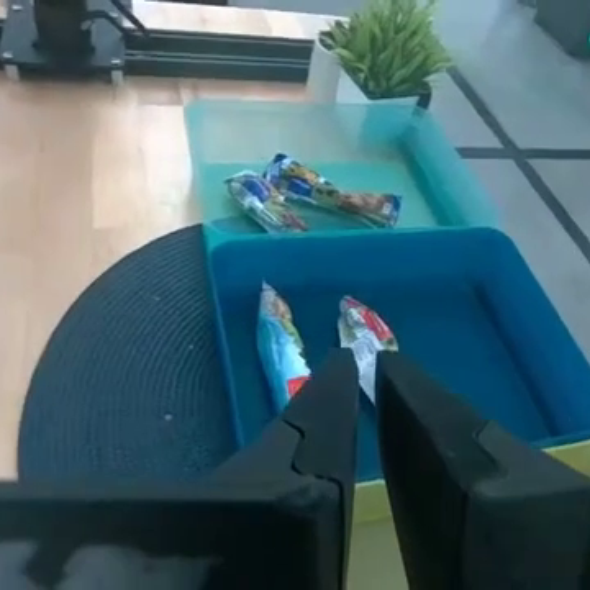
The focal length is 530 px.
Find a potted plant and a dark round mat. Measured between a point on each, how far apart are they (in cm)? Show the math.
Potted plant: pixel (389, 48), depth ~ 53.4 cm
Dark round mat: pixel (127, 385), depth ~ 37.9 cm
Offset across the image ~ 37.9 cm
Depth offset = 53.4 - 37.9 = 15.5 cm
Straight-line distance = sqrt(offset across the image**2 + depth offset**2) = sqrt(37.9**2 + 15.5**2) = 40.9 cm
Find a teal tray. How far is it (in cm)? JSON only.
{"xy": [446, 182], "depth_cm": 54.4}
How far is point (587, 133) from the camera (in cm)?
283.1
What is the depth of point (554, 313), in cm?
41.2
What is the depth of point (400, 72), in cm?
54.7
